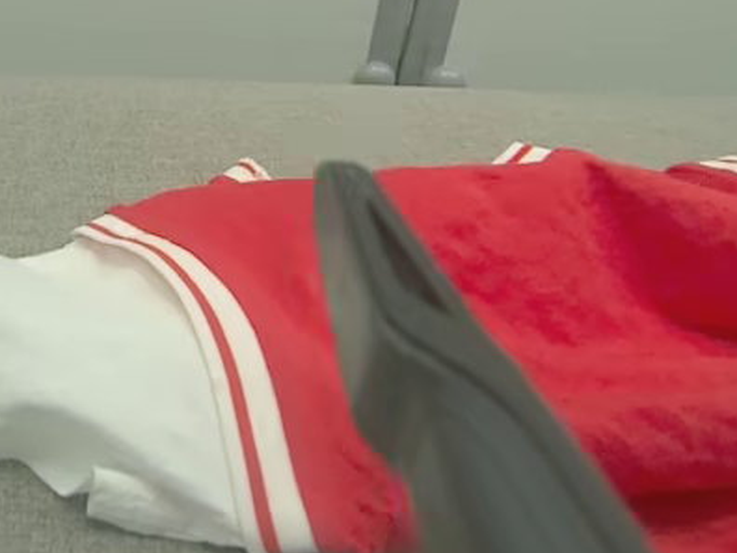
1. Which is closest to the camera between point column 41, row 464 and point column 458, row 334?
Point column 458, row 334 is closer.
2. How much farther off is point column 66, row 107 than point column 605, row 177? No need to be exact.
Point column 66, row 107 is farther by 77 millimeters.
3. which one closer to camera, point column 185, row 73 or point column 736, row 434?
Looks like point column 736, row 434.
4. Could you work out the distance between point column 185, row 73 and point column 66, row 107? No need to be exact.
Estimated: 423 millimeters.
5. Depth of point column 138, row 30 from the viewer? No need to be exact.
Its depth is about 799 millimeters.
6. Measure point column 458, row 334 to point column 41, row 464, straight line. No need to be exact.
Estimated: 193 millimeters.
